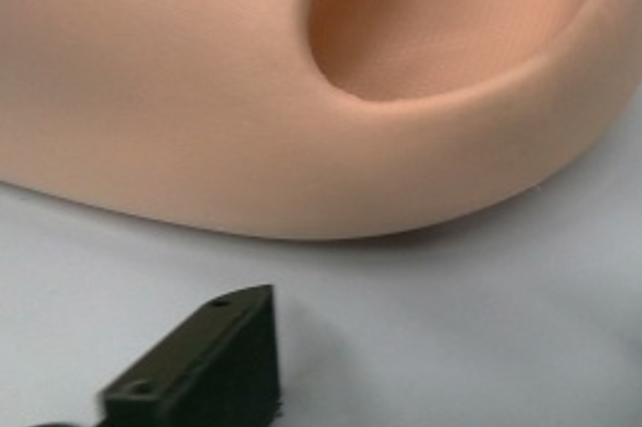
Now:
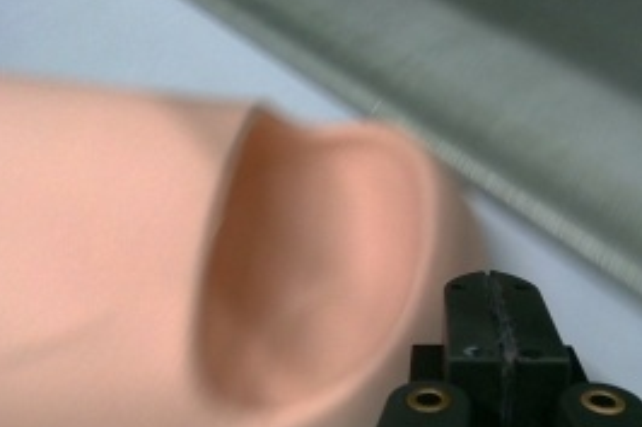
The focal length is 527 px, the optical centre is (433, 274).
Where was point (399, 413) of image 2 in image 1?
on the gripper
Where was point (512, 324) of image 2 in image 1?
on the gripper
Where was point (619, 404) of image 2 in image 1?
on the gripper
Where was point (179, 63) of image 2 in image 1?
out of view
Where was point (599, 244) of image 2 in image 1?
out of view
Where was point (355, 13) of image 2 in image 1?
out of view
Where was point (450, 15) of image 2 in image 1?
out of view
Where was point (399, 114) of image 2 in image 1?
out of view
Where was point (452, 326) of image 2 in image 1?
on the gripper
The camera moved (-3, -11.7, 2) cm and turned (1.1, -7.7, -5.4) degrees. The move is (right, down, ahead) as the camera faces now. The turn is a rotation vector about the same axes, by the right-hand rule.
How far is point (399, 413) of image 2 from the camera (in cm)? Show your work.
Same point in image 1: it moves with the camera, so can't triangulate
Estimated depth ~ 6.9 cm
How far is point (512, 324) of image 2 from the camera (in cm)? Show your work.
Same point in image 1: it moves with the camera, so can't triangulate
Estimated depth ~ 8.6 cm
